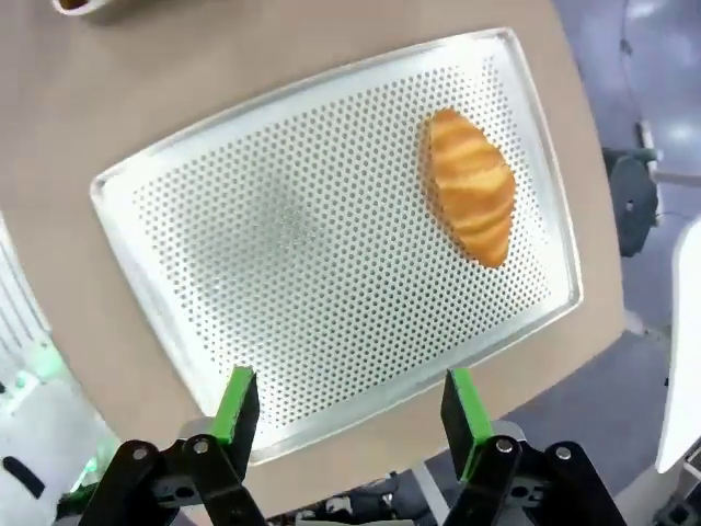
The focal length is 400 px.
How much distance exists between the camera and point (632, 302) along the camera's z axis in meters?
1.589

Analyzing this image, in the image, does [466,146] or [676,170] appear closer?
[466,146]

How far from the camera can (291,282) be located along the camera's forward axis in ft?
1.099

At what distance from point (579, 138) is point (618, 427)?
2.203 meters

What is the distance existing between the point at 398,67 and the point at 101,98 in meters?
0.257

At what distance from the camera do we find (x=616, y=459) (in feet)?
6.192

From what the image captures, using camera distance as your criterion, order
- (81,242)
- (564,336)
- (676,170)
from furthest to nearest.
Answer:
(676,170), (564,336), (81,242)

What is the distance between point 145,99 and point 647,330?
3.128 ft

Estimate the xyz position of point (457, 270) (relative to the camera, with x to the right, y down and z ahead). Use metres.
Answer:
(0.100, -0.001, 0.365)

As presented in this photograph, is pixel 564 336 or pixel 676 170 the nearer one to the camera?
pixel 564 336

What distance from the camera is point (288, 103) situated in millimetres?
300

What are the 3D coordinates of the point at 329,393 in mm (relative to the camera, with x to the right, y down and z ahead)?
(-21, 117, 367)

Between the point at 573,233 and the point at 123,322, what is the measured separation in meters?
0.450

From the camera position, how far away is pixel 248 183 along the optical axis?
30.9 cm

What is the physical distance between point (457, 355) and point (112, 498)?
0.358 m

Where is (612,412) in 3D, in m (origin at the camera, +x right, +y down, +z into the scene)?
(1.434, 0.776, 1.749)

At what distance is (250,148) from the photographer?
0.994 feet

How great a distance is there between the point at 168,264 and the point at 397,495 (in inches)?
65.01

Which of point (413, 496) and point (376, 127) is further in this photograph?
point (413, 496)

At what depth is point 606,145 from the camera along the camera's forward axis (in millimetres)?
1364

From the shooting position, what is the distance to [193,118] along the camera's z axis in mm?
288

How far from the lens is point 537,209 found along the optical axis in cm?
36.8

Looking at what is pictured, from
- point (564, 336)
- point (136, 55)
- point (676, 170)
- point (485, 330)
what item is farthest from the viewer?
point (676, 170)
